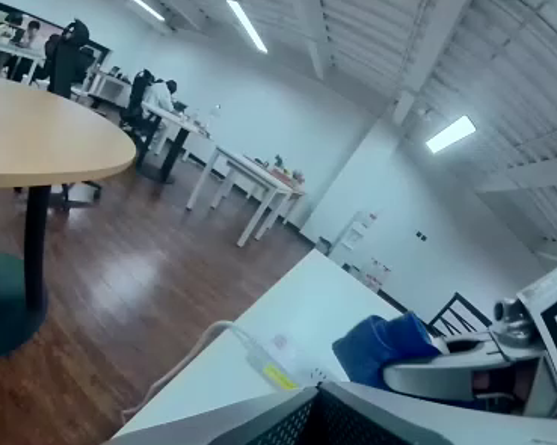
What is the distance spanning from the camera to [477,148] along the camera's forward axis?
2526 millimetres

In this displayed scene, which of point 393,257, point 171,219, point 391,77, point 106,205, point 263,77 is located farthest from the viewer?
point 263,77

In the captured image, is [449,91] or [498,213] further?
[498,213]

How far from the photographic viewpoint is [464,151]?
282.8 centimetres

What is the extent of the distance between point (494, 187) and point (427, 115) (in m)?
1.531

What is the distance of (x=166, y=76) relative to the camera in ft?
14.312

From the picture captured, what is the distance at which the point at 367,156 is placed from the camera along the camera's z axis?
3476 millimetres

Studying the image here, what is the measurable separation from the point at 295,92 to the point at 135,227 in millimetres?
3393

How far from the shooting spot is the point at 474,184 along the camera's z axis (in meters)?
3.005

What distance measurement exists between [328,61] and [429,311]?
4570 mm

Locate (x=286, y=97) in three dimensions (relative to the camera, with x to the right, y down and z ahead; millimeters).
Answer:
(92, -2189, 3827)

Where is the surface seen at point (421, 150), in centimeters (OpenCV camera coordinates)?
(227.5, -126.1, 326.5)

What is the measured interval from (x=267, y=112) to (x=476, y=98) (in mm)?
3108

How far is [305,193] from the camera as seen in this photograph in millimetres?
3848

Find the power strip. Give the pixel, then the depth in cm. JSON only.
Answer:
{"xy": [270, 358], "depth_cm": 20.7}

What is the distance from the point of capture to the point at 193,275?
60.72 inches

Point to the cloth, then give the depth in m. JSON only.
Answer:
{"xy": [376, 343], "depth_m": 0.160}

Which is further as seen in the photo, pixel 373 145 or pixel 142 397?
pixel 373 145

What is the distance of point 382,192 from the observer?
345.5cm
